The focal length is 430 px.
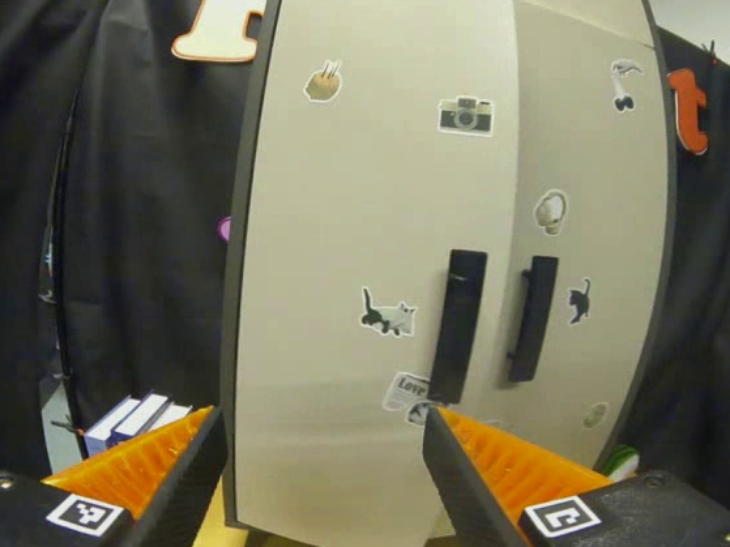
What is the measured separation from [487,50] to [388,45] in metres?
0.10

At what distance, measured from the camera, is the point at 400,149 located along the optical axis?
1.194 feet

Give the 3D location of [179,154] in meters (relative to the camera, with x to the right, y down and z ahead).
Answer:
(-0.347, -0.248, 0.696)

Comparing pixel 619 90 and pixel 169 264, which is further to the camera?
pixel 169 264

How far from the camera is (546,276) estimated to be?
1.227 ft

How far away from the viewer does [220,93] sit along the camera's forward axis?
0.67 metres

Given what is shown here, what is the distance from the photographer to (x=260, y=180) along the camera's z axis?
37.9 cm

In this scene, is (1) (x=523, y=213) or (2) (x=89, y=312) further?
(2) (x=89, y=312)

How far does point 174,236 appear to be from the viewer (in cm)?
72.4

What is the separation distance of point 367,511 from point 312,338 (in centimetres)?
26.2

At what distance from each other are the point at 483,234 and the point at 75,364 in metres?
0.82

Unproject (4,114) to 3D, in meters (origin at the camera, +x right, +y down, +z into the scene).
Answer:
(-0.590, -0.280, 0.444)

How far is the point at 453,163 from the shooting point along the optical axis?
35.6cm

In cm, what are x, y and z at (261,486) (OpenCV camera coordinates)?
(-11.7, 29.7, 43.5)

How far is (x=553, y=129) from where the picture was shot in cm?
38.8

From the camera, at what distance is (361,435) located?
0.41 metres

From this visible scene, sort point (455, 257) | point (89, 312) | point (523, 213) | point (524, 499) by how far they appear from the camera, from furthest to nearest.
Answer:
point (89, 312) > point (523, 213) > point (455, 257) > point (524, 499)

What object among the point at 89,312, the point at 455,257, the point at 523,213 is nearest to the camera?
the point at 455,257

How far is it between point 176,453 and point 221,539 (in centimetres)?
63.7

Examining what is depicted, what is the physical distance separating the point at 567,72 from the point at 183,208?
2.212ft

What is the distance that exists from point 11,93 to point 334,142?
1.930ft

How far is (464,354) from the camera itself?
1.193ft

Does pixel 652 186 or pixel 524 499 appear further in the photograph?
pixel 652 186
